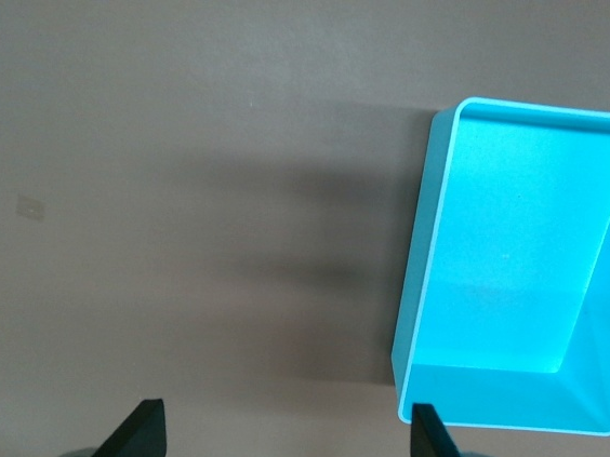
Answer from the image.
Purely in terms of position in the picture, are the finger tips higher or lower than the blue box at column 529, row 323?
lower
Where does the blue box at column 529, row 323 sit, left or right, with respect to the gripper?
right
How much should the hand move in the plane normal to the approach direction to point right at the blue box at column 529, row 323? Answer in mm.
right: 274 mm; down: 58 mm
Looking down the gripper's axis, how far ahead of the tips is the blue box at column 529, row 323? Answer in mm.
~344 mm
